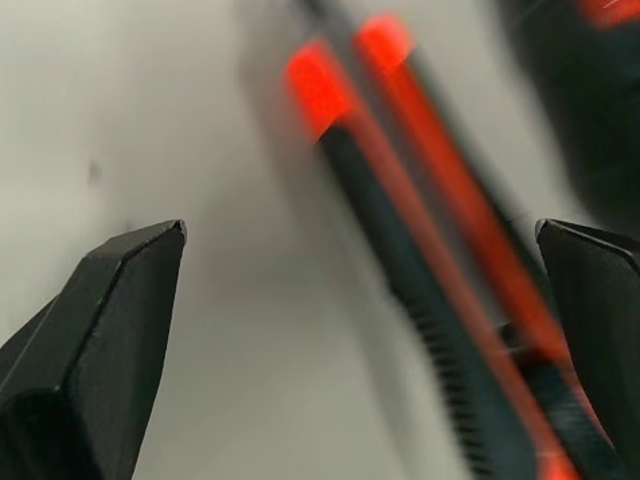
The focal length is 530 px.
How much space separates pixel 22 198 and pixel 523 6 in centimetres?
13.4

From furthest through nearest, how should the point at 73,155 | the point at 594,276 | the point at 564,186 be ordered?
1. the point at 564,186
2. the point at 73,155
3. the point at 594,276

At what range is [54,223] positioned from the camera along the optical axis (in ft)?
0.345

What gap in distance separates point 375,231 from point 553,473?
0.056 metres

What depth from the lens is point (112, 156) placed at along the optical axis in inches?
4.37

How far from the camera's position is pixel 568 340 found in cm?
9.3

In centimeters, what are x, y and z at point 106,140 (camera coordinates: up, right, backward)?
(2.1, -4.6, -11.2)

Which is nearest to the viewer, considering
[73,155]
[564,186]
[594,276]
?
[594,276]

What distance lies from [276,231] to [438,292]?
0.120 feet

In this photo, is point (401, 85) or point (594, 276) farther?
point (401, 85)

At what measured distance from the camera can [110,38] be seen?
0.116 metres

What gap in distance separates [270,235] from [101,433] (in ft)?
0.187

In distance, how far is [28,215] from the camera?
0.104 meters

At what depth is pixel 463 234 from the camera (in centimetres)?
11.2

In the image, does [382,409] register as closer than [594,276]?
No

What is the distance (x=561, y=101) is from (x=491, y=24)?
0.030 metres

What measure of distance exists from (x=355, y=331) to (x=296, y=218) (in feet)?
0.091

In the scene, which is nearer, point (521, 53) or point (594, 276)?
point (594, 276)

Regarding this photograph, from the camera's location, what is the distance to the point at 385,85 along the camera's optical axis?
0.119 m

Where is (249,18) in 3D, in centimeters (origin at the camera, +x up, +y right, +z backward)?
(5.4, -1.7, -12.5)

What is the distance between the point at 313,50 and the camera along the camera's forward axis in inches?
4.74

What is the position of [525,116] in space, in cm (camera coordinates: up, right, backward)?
(3.4, 5.6, -14.3)

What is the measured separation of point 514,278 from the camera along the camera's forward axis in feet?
0.361
